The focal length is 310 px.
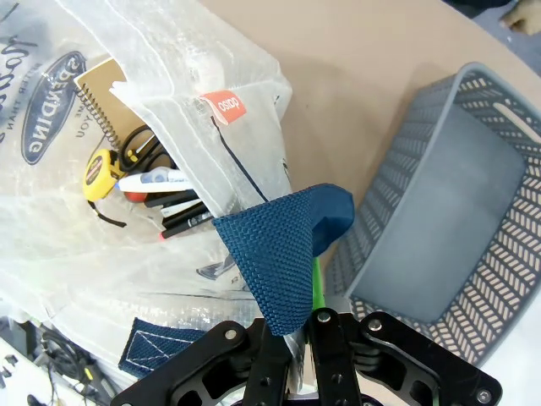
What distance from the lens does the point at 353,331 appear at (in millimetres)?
98

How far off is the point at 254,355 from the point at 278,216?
0.150 feet

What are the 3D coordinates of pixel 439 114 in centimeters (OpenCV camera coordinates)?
(12.9, -7.4, 20.9)

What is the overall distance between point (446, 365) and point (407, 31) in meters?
0.37

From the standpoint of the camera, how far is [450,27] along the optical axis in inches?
11.71

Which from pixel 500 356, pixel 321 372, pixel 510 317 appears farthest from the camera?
pixel 500 356

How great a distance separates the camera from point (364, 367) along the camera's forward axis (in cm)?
9.7

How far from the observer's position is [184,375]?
0.08m

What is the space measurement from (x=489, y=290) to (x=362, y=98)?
29.8 centimetres

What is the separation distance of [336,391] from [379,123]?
12.76 inches

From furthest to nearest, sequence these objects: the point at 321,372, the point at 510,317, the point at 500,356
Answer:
the point at 500,356, the point at 510,317, the point at 321,372

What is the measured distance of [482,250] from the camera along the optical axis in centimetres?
36.4

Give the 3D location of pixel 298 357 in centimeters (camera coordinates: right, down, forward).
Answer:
(0.8, 4.7, 9.0)

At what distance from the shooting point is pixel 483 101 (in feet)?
0.82

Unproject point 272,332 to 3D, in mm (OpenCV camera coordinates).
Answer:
(-1, 40, 94)

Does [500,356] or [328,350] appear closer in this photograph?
[328,350]

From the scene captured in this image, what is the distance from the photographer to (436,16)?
296mm

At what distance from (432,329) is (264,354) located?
1.342ft

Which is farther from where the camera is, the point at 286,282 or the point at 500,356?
the point at 500,356

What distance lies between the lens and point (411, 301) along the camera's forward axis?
387 mm

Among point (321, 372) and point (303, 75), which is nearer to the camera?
point (321, 372)

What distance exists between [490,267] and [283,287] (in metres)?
0.39

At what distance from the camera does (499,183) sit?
1.113ft
